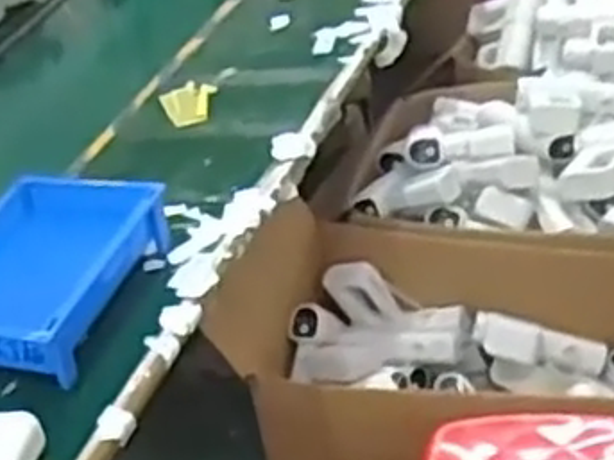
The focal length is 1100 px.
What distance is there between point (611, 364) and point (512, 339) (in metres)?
0.178

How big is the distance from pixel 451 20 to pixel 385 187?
798 millimetres

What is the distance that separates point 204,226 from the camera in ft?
4.572

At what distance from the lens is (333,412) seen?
159.9 centimetres

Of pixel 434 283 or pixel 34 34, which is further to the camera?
pixel 34 34

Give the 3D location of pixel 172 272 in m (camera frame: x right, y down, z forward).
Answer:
(-0.162, 0.052, 1.323)

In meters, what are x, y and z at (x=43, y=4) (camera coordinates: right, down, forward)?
(-0.546, -0.471, 2.246)

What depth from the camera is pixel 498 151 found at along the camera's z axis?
189.5cm

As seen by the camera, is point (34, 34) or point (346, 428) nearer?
point (346, 428)

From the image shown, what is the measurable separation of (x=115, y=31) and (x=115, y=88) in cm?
13.5

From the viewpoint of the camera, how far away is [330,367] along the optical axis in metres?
1.812

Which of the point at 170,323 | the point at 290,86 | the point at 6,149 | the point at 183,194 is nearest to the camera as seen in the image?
the point at 170,323

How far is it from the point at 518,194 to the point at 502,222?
0.055 meters

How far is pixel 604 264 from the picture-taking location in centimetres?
178.2

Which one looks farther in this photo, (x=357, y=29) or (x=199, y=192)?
(x=357, y=29)

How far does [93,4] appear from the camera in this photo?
2.511m

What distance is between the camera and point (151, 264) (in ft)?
4.385

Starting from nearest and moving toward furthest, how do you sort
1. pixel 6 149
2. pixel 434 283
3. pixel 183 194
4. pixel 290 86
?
pixel 183 194
pixel 290 86
pixel 434 283
pixel 6 149

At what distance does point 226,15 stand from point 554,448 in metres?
1.020

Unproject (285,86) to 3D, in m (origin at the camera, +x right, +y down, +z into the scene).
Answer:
(-0.034, -0.219, 1.699)

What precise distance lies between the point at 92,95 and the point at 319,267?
2.911ft

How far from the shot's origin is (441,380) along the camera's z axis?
1.835 meters

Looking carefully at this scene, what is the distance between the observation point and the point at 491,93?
2206 millimetres
